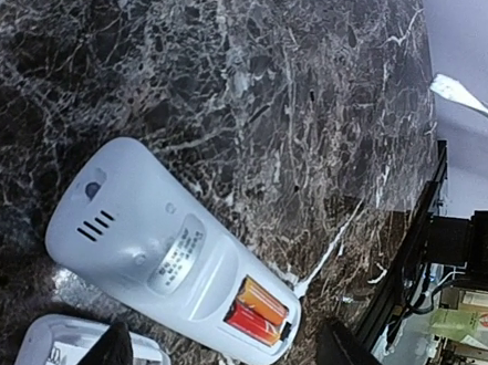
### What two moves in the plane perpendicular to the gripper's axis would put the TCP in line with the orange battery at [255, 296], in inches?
right: 0.5, down: 1.3

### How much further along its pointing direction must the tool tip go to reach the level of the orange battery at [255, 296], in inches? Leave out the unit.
1.8

